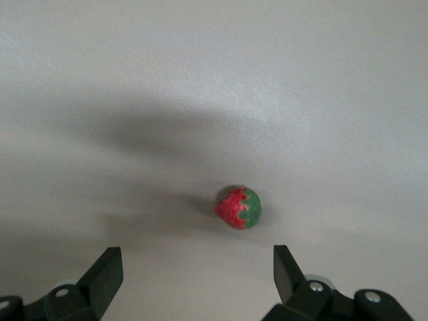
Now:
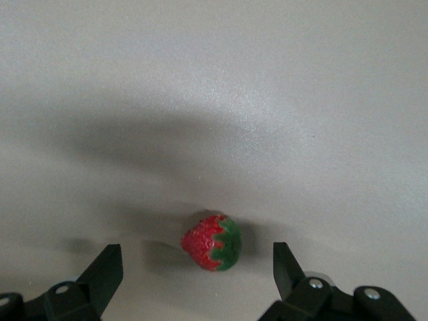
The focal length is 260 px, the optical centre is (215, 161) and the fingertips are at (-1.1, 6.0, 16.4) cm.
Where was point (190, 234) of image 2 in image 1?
[222, 202]
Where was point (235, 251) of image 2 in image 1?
[257, 214]
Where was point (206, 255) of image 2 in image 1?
[236, 216]
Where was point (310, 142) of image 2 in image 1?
[311, 127]
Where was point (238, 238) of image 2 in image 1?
[259, 205]
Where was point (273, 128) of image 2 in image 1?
[281, 118]
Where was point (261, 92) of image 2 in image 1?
[269, 90]
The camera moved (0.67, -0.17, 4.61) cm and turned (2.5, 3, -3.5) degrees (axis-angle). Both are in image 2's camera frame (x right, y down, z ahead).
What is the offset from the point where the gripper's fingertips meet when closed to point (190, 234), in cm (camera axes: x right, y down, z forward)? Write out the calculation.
Match in image 1: (222, 202)
Lens distortion: small
Without the rotation = (222, 202) rotated by (-2.5, -3, 3.5) degrees = (206, 214)
Parallax in y = 214 − 234 = -20 px
Pixels from centre = 214 − 161 = 53 px
Depth = (focal length × move down − pixels from centre × move ahead) ÷ parallax = (260 × (-0.17) − 53 × 4.61) ÷ (-20) = (-44.2 − 244.33) ÷ (-20) = -288.53 ÷ (-20) = 14.4 cm
Right of the camera = (x − centre x) × depth ÷ focal length = (190 − 215) × 14.4 ÷ 260 = -1.4 cm
Down from the camera = (y − centre y) × depth ÷ focal length = (234 − 161) × 14.4 ÷ 260 = 4.0 cm
Offset = (right, down, depth) − fingertips = (-1.4, 4.0, 14.4) − (-1.1, 6.0, 16.4) = (-0.3, -2.0, -2.0) cm
Between the fingers? no
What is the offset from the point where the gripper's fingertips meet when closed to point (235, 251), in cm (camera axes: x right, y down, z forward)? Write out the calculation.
Match in image 1: (257, 214)
Lens distortion: small
Without the rotation = (257, 214) rotated by (-2.5, -3, 3.5) degrees = (240, 228)
Parallax in y = 228 − 251 = -23 px
Pixels from centre = 228 − 161 = 67 px
Depth = (focal length × move down − pixels from centre × move ahead) ÷ parallax = (260 × (-0.17) − 67 × 4.61) ÷ (-23) = (-44.2 − 308.87) ÷ (-23) = -353.07 ÷ (-23) = 15.4 cm
Right of the camera = (x − centre x) × depth ÷ focal length = (235 − 215) × 15.4 ÷ 260 = 1.2 cm
Down from the camera = (y − centre y) × depth ÷ focal length = (251 − 161) × 15.4 ÷ 260 = 5.3 cm
Offset = (right, down, depth) − fingertips = (1.2, 5.3, 15.4) − (-1.1, 6.0, 16.4) = (2.3, -0.7, -1.0) cm
Between the fingers? maybe
